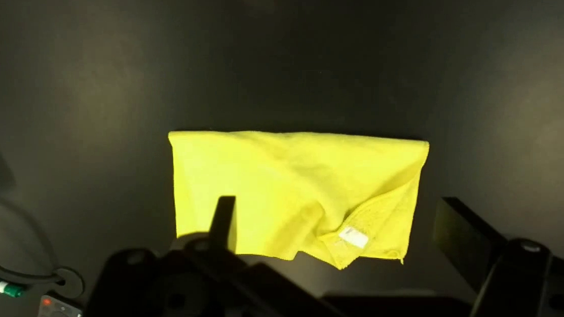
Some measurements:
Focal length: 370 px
the spot at pixel [316, 197] camera range: 0.47 meters
the spot at pixel [549, 295] depth: 0.12 meters
pixel of the white label: [354, 238]
